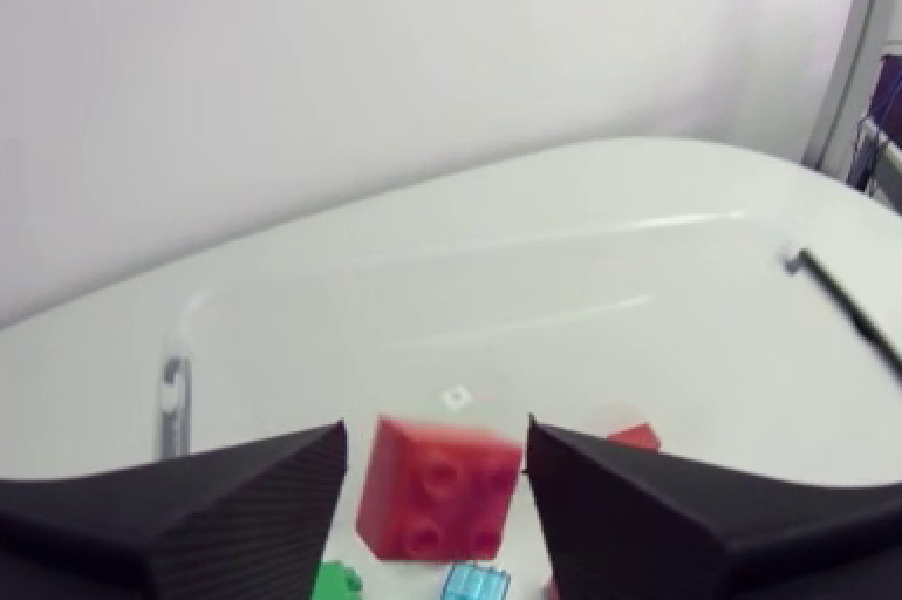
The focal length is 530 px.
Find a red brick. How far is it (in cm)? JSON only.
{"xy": [439, 488], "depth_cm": 9.6}
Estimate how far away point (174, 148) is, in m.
0.428
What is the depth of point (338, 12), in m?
0.432
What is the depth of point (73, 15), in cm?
30.4
